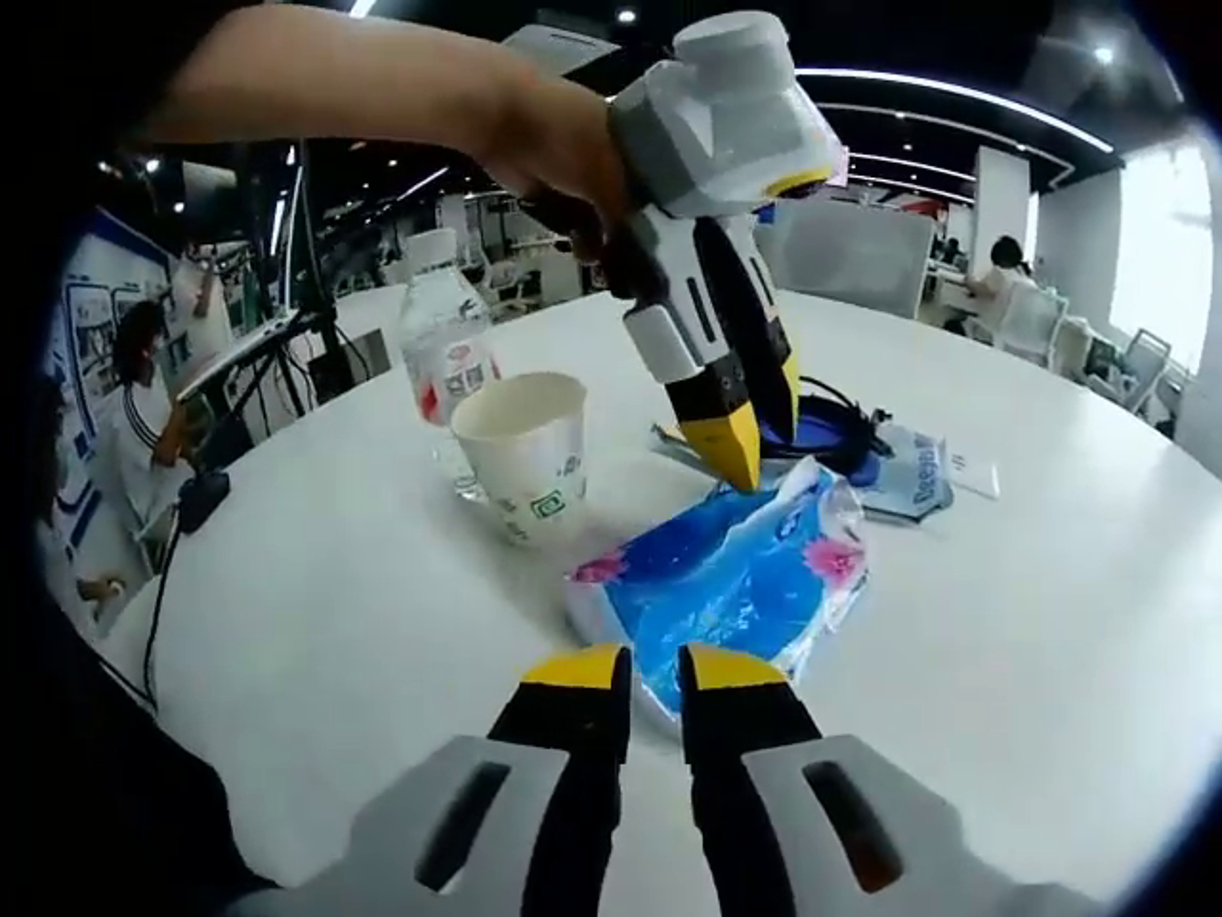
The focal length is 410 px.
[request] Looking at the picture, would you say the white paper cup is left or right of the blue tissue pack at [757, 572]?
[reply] Left.
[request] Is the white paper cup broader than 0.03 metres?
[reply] Yes.
